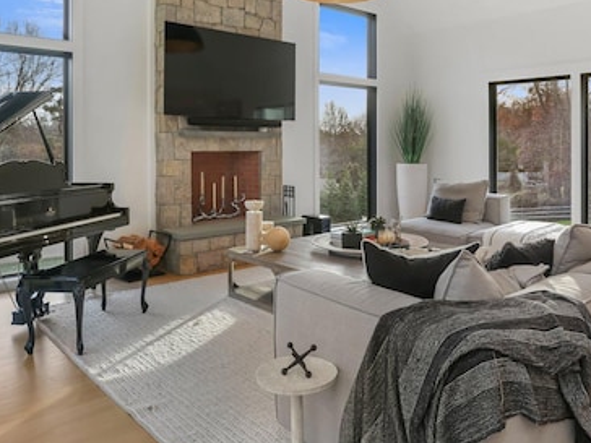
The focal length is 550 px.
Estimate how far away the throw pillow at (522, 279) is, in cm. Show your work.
Edges: (494, 279), (548, 267)
Physical size ≈ 25.9 cm
Apparent size = √((548 − 494)² + (279 − 267)²) = 55 px
Depth = focal length × physical size / apparent size = 550 × 25.9 / 55 = 259.0 cm
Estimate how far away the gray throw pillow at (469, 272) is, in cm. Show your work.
Edges: (434, 294), (504, 294)
Physical size ≈ 25.6 cm
Apparent size = 504 − 434 = 70 px
Depth = focal length × physical size / apparent size = 550 × 25.6 / 70 = 201.1 cm
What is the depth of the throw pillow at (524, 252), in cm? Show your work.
Edges: (486, 260), (553, 258)
Physical size ≈ 32.6 cm
Apparent size = √((553 − 486)² + (260 − 258)²) = 67 px
Depth = focal length × physical size / apparent size = 550 × 32.6 / 67 = 267.6 cm
